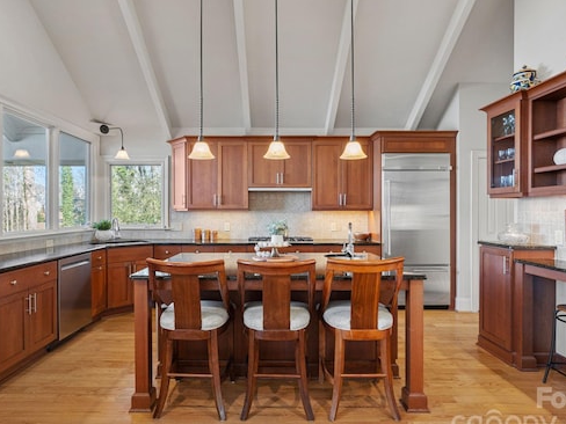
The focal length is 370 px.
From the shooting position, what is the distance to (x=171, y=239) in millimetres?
5825

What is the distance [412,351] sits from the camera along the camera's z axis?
259 centimetres

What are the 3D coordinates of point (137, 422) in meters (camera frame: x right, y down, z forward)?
(-0.95, 1.38, 2.48)

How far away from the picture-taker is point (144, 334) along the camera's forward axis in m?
2.59

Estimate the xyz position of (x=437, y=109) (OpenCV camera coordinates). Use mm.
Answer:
(2303, -1530, 5535)

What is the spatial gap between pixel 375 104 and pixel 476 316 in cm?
320

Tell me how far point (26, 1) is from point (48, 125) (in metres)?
1.37

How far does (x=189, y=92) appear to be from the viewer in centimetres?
532

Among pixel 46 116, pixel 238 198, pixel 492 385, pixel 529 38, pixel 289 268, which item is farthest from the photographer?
pixel 238 198

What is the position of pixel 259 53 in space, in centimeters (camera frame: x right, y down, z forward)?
(-30, -202, 475)

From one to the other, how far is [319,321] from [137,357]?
1335 millimetres

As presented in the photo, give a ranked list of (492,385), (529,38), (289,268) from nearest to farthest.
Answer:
1. (289,268)
2. (492,385)
3. (529,38)

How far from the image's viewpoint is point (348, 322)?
248 centimetres

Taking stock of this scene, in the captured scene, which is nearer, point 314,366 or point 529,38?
point 314,366

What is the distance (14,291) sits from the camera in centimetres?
308

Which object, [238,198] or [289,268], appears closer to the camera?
[289,268]

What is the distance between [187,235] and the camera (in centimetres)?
584

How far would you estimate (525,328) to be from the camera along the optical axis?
3262 millimetres

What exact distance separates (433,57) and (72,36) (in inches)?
176

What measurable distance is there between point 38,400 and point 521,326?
392cm

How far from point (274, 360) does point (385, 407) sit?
2.91 feet

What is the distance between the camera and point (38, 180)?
15.0ft

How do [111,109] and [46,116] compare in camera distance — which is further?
[111,109]
